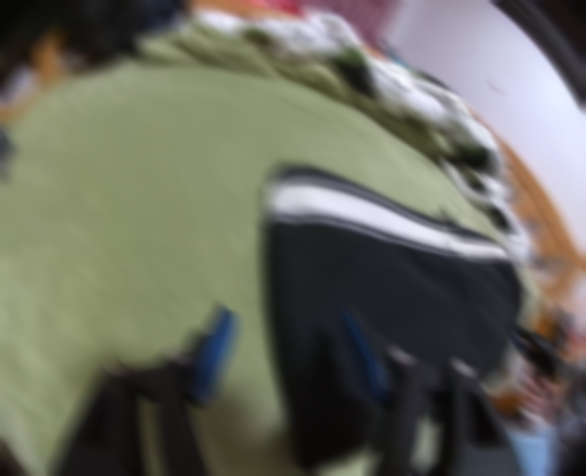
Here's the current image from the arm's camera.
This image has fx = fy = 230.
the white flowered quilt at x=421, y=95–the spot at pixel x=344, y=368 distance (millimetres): 775
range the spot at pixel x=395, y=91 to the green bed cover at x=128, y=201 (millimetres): 725
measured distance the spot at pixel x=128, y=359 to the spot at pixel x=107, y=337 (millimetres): 20
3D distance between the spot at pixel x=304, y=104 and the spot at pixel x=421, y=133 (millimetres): 466
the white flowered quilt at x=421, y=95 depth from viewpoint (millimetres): 486
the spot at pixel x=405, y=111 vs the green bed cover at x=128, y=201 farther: spot at pixel x=405, y=111
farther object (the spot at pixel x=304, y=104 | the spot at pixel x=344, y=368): spot at pixel x=304, y=104
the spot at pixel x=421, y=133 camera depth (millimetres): 604
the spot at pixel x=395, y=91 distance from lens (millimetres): 493
